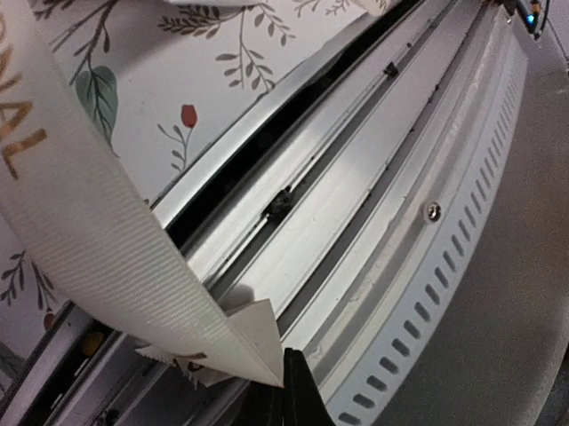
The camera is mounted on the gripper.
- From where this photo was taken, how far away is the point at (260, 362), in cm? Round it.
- about 8 cm
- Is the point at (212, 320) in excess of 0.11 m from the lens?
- no
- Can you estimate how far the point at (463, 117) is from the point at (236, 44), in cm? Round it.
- about 14 cm
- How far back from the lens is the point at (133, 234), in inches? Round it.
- about 3 in
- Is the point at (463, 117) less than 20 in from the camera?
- yes
